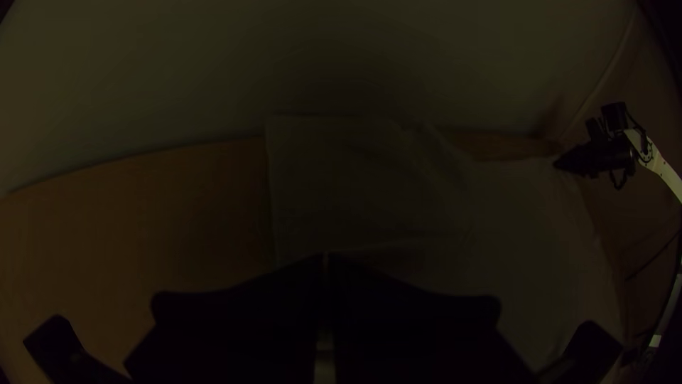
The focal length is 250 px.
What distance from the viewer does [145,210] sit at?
13.1cm

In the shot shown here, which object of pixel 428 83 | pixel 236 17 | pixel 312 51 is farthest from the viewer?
pixel 428 83

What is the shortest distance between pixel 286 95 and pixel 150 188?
0.437 ft

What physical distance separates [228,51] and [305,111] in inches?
3.61

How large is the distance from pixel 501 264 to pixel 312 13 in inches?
10.05

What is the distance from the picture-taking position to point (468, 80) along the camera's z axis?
240 millimetres

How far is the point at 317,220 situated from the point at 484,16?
264 mm

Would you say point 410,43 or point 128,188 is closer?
point 128,188

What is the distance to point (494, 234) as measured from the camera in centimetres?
18.9

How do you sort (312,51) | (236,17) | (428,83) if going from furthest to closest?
1. (428,83)
2. (312,51)
3. (236,17)

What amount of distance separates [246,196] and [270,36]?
116 mm

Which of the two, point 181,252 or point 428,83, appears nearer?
point 181,252

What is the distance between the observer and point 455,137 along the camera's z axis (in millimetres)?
272

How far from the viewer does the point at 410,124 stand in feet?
0.842

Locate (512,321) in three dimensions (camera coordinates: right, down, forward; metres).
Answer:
(0.157, 0.106, 0.140)

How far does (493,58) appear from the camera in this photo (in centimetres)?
21.7

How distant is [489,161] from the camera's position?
26.3 centimetres

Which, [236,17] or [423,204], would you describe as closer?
[236,17]

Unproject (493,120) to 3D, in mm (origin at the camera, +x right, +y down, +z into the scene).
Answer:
(269, -119, 313)

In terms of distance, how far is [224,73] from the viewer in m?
0.159

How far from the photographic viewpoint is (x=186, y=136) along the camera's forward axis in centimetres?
18.5

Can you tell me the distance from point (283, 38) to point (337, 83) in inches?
2.70

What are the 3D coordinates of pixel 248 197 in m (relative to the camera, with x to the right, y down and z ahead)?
(-0.051, 0.002, 0.156)
